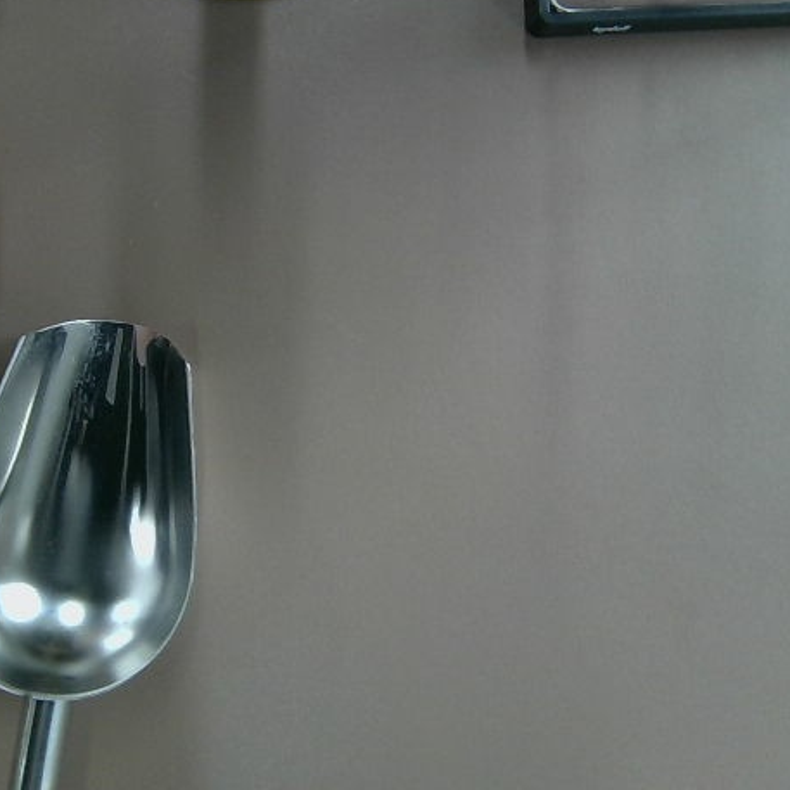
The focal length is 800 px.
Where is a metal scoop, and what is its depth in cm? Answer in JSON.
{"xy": [68, 514], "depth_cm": 32.0}
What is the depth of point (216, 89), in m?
0.34
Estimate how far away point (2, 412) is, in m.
0.32
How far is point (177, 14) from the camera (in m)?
0.34
